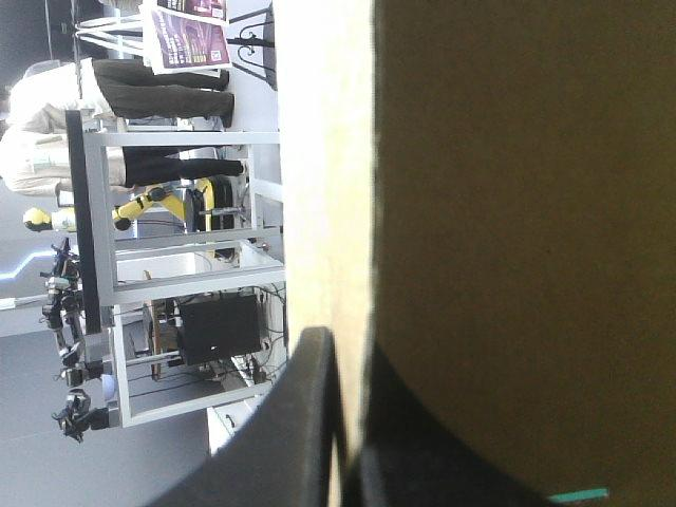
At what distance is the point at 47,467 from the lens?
2702mm

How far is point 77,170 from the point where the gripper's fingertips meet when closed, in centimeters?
148.8

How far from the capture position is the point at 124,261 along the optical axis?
8.563 ft

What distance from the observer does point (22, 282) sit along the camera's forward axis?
3544 mm

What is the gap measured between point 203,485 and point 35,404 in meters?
3.630

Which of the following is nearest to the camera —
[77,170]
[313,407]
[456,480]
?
[456,480]

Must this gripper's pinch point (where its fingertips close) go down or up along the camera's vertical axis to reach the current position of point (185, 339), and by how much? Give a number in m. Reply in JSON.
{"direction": "down", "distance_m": 0.565}

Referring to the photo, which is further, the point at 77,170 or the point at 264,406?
the point at 77,170

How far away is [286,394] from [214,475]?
23 mm

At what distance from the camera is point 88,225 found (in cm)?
142.7

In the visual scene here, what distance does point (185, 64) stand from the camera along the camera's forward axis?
2535 millimetres

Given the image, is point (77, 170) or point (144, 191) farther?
point (144, 191)

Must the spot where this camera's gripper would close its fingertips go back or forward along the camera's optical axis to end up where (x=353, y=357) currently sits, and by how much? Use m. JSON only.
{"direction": "back", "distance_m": 0.029}

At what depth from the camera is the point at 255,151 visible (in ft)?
9.336

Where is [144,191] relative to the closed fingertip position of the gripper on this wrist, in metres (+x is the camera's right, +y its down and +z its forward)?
(-1.095, -0.239, 2.908)

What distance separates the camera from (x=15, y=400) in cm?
309.4

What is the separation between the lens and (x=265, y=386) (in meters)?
2.984

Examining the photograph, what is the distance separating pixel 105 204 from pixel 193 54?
135.4 centimetres

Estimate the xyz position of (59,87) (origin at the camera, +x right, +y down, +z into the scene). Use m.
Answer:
(-1.335, -0.686, 2.571)

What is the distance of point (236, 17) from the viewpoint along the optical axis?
2.885 meters

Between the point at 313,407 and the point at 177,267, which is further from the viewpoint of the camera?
the point at 177,267

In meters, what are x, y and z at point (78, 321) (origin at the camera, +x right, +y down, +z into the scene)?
(-1.098, 0.406, 2.270)

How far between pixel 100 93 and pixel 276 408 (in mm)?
2883

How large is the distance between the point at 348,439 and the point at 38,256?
397.7cm

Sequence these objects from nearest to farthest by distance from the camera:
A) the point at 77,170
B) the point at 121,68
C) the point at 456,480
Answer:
1. the point at 456,480
2. the point at 77,170
3. the point at 121,68

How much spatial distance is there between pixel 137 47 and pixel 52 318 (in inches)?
53.68

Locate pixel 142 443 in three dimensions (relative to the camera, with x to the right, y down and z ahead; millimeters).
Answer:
(-1061, 1196, 2921)
